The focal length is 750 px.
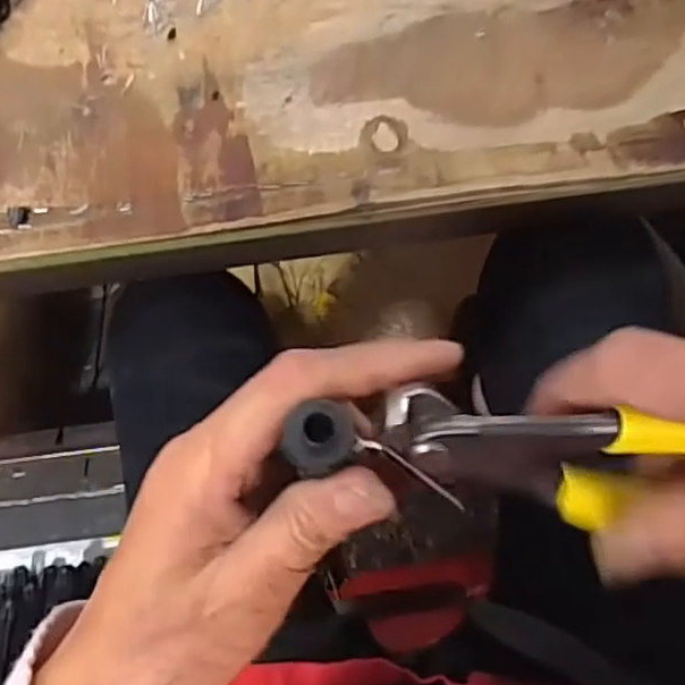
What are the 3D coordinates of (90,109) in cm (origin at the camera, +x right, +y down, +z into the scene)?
(-14.3, -13.2, 42.0)

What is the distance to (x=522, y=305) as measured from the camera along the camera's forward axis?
0.476m

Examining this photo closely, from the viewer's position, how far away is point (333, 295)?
1.151 m

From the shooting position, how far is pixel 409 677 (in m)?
0.434

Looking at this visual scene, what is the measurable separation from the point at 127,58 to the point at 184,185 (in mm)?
90

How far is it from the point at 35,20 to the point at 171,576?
36.9cm

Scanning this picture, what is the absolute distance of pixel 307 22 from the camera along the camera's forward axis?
0.441 m

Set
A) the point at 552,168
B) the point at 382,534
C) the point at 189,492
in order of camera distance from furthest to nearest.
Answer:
1. the point at 382,534
2. the point at 552,168
3. the point at 189,492

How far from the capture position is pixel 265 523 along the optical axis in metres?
0.214

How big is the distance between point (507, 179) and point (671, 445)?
0.773ft

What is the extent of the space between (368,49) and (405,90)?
34 millimetres

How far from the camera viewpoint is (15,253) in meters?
0.392

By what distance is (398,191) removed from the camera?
40.7 centimetres

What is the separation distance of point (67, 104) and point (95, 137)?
28 millimetres

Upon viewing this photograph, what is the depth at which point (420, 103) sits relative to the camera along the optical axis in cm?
42.6

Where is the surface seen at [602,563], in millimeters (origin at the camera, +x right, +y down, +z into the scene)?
(69, 59, 207)

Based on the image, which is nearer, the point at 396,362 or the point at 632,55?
the point at 396,362

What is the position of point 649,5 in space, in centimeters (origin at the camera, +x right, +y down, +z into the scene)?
(17.1, -18.9, 44.2)

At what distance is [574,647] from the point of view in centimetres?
44.2

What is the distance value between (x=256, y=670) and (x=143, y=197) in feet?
0.898

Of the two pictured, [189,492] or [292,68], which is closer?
[189,492]

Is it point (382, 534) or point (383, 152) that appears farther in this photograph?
point (382, 534)

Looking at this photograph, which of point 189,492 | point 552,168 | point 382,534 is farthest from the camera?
point 382,534
